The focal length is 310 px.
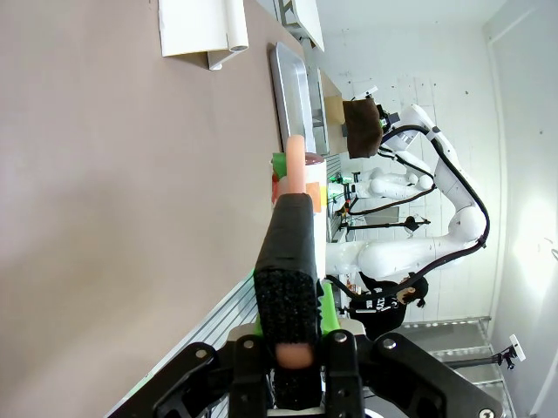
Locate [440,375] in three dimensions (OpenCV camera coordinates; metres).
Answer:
(0.049, 0.047, 0.083)

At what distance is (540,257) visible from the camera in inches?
103.16

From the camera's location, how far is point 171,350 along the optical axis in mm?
342

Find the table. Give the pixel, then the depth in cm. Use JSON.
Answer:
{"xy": [122, 201], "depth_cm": 28.6}

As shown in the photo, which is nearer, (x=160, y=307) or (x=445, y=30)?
(x=160, y=307)

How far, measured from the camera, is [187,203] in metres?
0.394

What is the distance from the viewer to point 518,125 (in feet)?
9.507

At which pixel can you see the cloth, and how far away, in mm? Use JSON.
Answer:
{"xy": [364, 125], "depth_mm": 768}

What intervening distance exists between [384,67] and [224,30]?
160.43 inches

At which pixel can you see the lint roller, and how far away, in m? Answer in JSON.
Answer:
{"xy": [296, 173], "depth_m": 0.178}

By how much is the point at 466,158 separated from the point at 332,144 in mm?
2475

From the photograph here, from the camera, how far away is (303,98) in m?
1.001

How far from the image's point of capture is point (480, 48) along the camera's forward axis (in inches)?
124.93

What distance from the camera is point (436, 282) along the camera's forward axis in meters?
4.266

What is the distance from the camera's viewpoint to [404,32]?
11.368ft

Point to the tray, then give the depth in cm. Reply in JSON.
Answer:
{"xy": [291, 87], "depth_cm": 89.4}

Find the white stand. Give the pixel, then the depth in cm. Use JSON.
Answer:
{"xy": [203, 30], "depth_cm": 34.2}

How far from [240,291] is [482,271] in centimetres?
459.1

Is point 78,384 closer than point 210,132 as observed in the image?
Yes

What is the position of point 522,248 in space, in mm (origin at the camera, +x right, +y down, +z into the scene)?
(2900, 283, 3082)

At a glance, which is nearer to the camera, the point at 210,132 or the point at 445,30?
the point at 210,132

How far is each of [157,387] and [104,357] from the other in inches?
8.57
